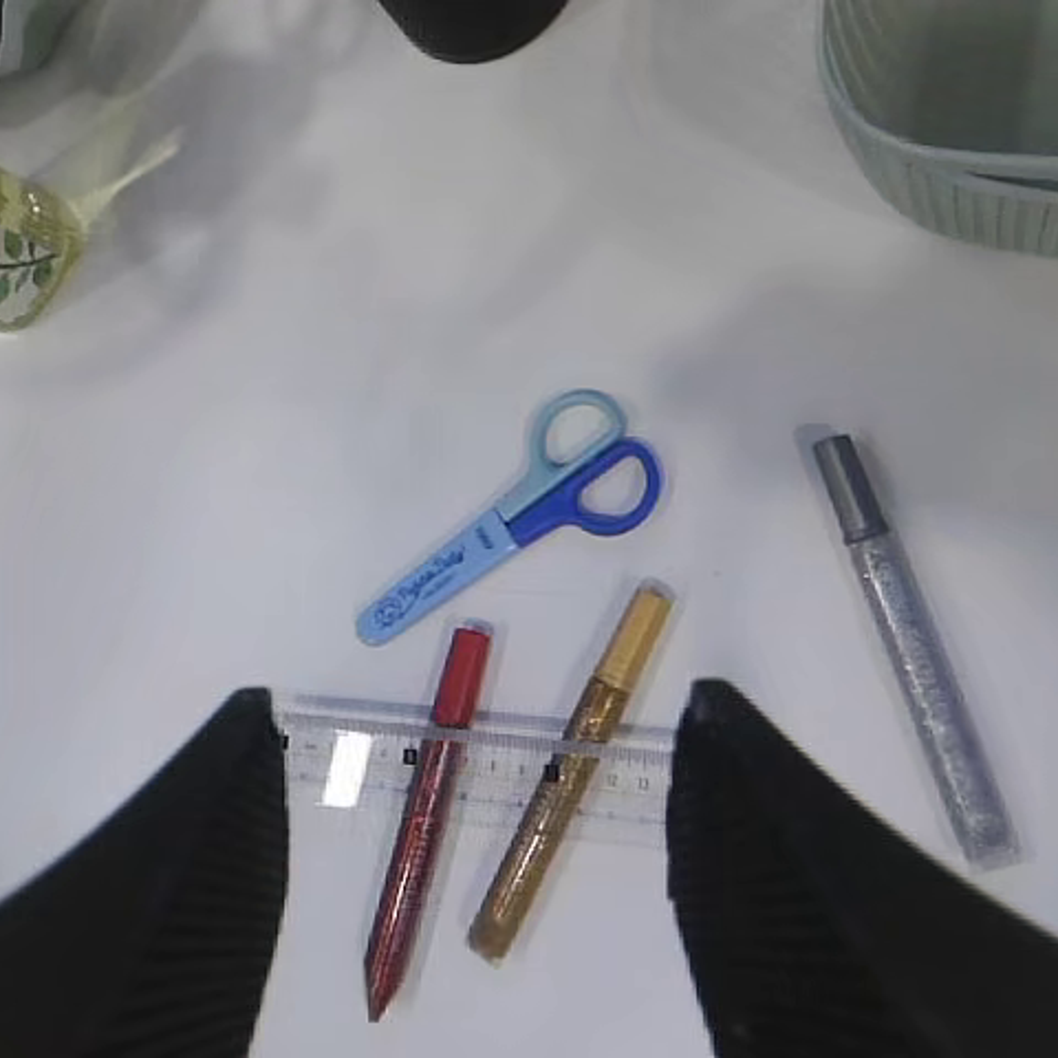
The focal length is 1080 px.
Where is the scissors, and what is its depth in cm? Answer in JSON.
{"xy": [547, 501], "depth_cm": 37.1}
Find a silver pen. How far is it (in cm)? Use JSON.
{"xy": [913, 649], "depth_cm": 31.6}
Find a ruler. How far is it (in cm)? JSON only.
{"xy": [351, 748], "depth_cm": 38.1}
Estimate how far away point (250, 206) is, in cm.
44.7
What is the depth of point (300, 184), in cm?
43.9
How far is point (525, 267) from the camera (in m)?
0.39
